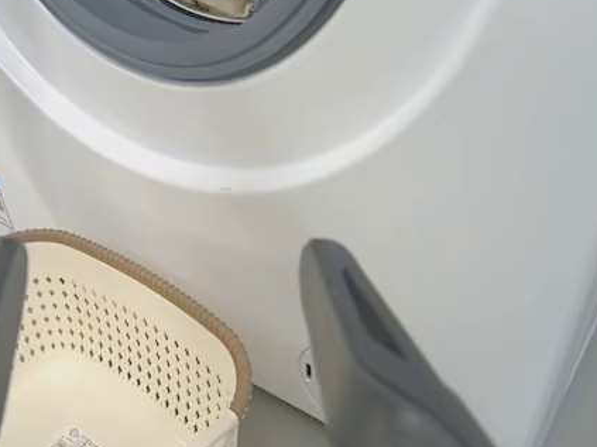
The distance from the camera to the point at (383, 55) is 35.2 cm.
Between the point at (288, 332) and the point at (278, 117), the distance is 16.1 cm.
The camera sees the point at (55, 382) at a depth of 58.6 cm.
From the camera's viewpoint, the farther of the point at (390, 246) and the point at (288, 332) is the point at (288, 332).
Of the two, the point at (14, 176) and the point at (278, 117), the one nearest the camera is the point at (278, 117).
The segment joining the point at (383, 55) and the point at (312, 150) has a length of 7.7 cm.
